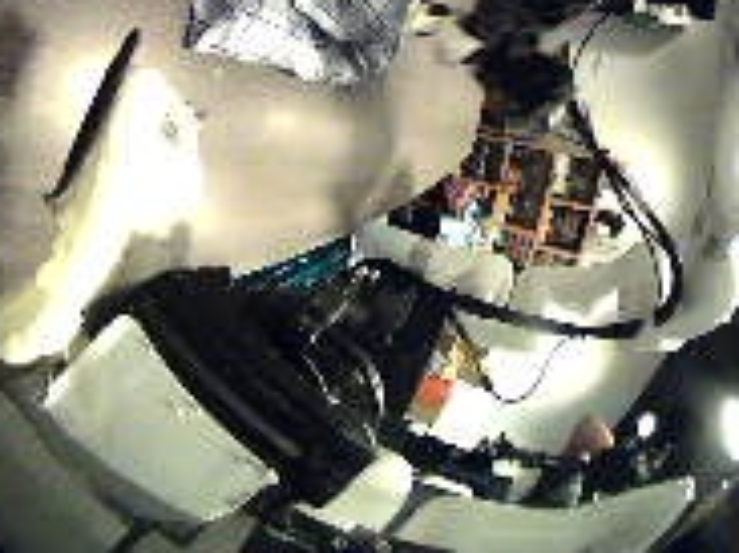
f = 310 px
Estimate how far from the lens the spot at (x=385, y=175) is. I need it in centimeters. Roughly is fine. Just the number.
49
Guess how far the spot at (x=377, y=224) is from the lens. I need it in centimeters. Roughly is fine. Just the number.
69
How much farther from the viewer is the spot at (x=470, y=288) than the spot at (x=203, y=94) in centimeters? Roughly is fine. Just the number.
43
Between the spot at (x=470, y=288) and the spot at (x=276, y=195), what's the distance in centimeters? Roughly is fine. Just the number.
43
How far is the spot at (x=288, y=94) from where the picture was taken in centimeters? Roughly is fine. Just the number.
24
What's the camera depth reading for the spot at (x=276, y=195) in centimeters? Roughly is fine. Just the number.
30
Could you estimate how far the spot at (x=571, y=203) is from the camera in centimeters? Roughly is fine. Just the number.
218
